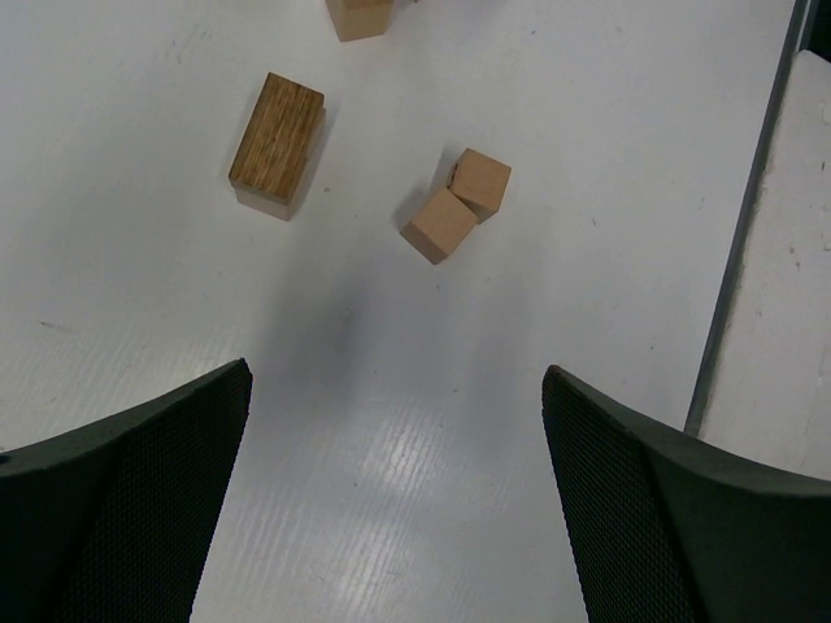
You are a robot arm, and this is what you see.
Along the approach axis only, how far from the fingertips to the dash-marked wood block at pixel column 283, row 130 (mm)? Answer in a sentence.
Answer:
Projected onto the approach axis, the distance from the fingertips to the dash-marked wood block at pixel column 283, row 130 comes to 150 mm.
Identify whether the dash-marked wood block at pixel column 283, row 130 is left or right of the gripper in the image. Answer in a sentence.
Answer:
Measured against the claw, the dash-marked wood block at pixel column 283, row 130 lies left.
